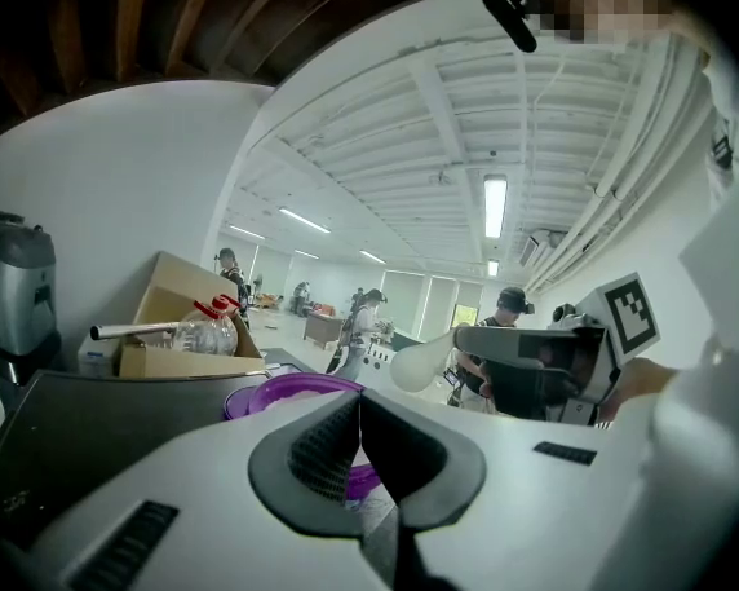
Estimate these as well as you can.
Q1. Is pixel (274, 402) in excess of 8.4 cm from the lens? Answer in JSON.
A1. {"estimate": true}

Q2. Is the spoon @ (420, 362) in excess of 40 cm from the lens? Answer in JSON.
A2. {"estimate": false}

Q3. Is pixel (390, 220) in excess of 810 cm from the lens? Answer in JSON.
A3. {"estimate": false}

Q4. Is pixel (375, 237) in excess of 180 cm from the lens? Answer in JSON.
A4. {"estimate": true}

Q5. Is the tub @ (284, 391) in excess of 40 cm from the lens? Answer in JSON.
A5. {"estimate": false}

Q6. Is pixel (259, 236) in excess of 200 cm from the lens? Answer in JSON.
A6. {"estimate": true}

